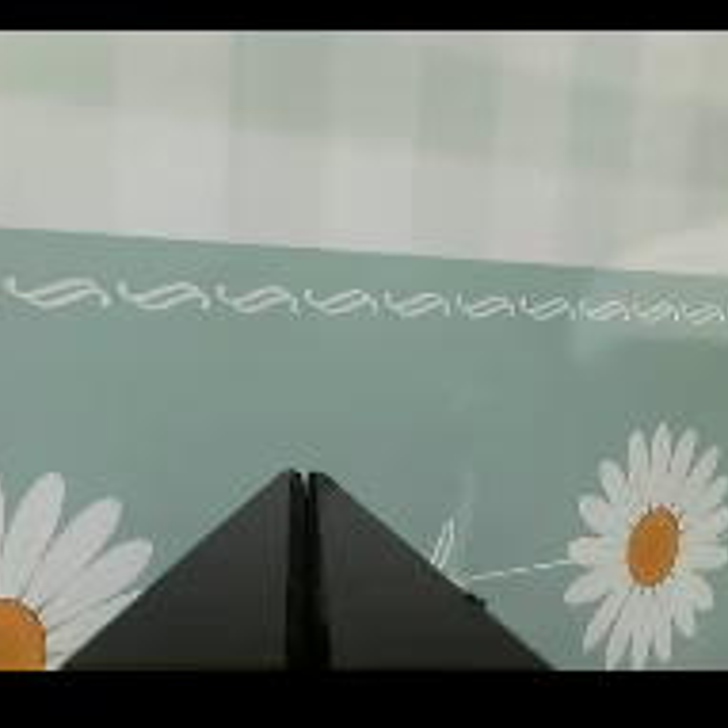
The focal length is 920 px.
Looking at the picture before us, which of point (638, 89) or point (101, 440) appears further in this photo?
point (638, 89)

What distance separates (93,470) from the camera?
290mm

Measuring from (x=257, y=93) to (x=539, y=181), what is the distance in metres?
0.13

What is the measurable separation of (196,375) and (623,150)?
0.22 metres

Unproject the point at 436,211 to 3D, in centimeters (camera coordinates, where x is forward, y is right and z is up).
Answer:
(35.6, 2.8, 5.9)

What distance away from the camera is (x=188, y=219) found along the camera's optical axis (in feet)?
0.98

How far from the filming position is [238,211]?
310 millimetres

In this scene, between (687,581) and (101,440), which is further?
(687,581)

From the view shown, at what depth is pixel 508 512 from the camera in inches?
15.50

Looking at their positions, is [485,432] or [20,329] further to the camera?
[485,432]

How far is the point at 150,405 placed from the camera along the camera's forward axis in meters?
0.30

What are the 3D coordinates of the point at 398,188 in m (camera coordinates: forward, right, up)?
(0.345, 0.013, 0.066)

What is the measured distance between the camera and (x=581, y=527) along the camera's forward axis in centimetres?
42.0

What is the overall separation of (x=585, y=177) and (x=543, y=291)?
0.175 ft

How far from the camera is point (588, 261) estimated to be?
1.328 feet

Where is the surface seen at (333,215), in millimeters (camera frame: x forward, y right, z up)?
(331, -11, 54)

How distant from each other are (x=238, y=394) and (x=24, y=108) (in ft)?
0.38

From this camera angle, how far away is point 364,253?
34.0 cm

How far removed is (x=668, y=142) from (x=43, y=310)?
292mm

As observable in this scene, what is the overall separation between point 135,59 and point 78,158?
37 mm

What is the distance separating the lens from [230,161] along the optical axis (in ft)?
1.00
